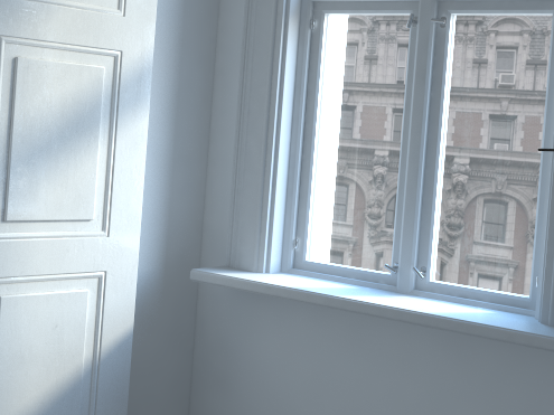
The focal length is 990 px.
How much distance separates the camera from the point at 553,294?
9.60 feet

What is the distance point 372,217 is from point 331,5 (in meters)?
0.78

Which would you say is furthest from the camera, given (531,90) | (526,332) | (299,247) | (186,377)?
(186,377)

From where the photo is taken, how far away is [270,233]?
11.9 feet

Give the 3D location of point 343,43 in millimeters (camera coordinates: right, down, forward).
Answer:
(238, -594, 3556)

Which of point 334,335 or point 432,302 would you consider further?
point 334,335

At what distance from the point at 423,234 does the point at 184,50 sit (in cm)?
113

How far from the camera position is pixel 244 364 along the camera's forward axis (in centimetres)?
376

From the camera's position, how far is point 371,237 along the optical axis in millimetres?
3499

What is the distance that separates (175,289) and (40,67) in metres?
1.08

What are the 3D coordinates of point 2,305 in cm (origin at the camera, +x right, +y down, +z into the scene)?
(-82, 29, 308)

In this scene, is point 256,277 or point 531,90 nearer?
point 531,90

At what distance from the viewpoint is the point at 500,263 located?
3190mm

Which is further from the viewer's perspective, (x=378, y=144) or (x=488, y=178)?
(x=378, y=144)

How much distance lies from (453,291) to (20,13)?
1.62 meters

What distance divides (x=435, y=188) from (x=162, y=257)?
3.50 ft

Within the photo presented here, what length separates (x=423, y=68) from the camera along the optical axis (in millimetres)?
3294

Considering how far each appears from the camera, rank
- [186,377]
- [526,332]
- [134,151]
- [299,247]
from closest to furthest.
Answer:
[526,332]
[134,151]
[299,247]
[186,377]

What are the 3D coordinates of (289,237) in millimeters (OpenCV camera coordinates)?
(47, 110, 3656)

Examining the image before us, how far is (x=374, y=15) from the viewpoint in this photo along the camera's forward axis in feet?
11.4

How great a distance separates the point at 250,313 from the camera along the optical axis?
374cm

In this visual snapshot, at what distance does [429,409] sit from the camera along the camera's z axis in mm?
3278

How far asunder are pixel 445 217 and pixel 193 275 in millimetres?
933
